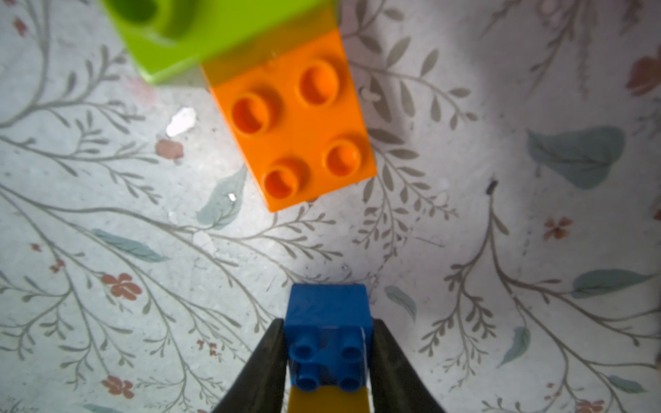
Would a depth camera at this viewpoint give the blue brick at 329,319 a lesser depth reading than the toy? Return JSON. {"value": "no"}
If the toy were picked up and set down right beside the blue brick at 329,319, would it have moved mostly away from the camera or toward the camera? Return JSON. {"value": "away from the camera"}
